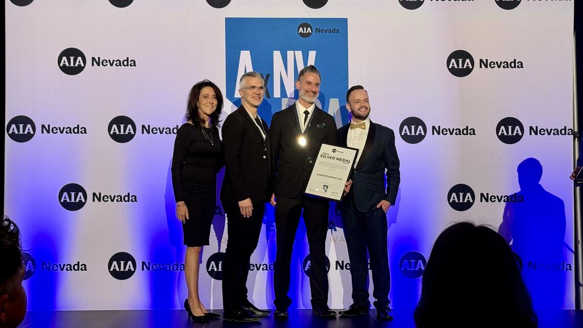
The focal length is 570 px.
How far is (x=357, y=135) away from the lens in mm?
4418

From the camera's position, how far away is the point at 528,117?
4.92 m

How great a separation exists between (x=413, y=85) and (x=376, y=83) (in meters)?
0.32

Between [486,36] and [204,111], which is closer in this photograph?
[204,111]

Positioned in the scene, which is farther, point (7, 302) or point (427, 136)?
point (427, 136)

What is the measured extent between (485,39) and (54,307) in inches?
169

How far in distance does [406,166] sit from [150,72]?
7.61 feet

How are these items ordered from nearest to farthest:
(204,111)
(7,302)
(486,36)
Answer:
(7,302)
(204,111)
(486,36)

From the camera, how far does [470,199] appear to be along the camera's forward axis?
4883mm

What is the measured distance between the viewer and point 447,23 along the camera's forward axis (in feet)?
16.2

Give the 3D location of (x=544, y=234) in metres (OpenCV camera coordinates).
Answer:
(2.17, 0.60, 4.90)

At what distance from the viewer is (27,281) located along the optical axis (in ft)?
15.6

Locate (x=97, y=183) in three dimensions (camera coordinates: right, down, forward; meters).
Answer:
(-1.63, 0.16, 4.80)

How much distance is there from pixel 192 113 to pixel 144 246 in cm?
133

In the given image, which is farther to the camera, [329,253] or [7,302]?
[329,253]

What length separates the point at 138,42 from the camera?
4.86 metres

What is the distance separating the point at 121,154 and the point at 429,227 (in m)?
2.68

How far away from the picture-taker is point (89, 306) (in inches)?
187

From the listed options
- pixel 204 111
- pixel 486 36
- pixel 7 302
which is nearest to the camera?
pixel 7 302

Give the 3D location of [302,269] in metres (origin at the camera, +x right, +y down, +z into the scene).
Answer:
(0.09, 0.90, 4.87)

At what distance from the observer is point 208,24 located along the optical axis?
4875 mm

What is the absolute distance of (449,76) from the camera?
194 inches

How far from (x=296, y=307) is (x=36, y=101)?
110 inches
